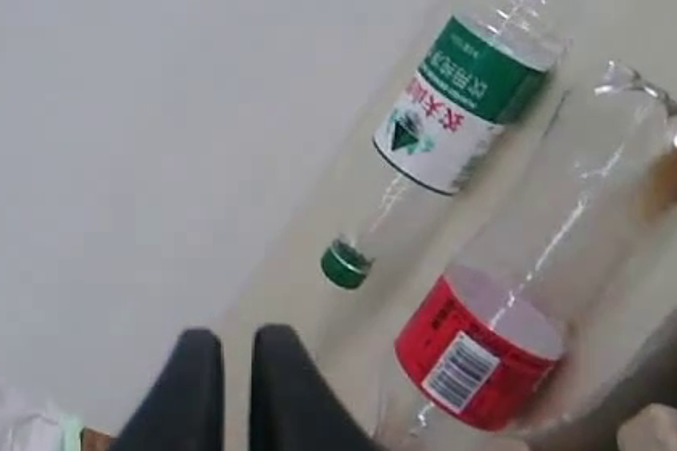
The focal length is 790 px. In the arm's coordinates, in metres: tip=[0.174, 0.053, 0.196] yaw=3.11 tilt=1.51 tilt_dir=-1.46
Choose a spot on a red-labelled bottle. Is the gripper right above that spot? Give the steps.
Red-labelled bottle: at (495, 334)
Spot straight below the gripper: right of the image
Error right in the image ≈ -0.078 m
Error up in the image ≈ 0.183 m
Image right, in the arm's axes = (cos(yaw), sin(yaw)) = (cos(3.11), sin(3.11)) = (-1.000, 0.032)
Image up, in the arm's axes = (-sin(yaw), cos(yaw)) = (-0.032, -1.000)
Move = error right × image right + error up × image up = -0.078 × (-1.000, 0.032) + 0.183 × (-0.032, -1.000) = (0.072, -0.185) m
Goal = tip + move = (0.174, 0.053) + (0.072, -0.185) = (0.246, -0.132) m
Distance to move = √(0.072² + (-0.185)²) = 0.199 m
Lined up (within 0.02 m)? 0.199 ≥ 0.02, so no
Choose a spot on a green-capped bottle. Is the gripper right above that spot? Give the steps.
Green-capped bottle: at (448, 118)
Spot straight below the gripper: right of the image
Error right in the image ≈ -0.044 m
Error up in the image ≈ 0.337 m
Image right, in the arm's axes = (cos(yaw), sin(yaw)) = (cos(3.11), sin(3.11)) = (-1.000, 0.032)
Image up, in the arm's axes = (-sin(yaw), cos(yaw)) = (-0.032, -1.000)
Move = error right × image right + error up × image up = -0.044 × (-1.000, 0.032) + 0.337 × (-0.032, -1.000) = (0.033, -0.338) m
Goal = tip + move = (0.174, 0.053) + (0.033, -0.338) = (0.207, -0.285) m
Distance to move = √(0.033² + (-0.338)²) = 0.340 m
Lined up (within 0.02 m)? 0.340 ≥ 0.02, so no
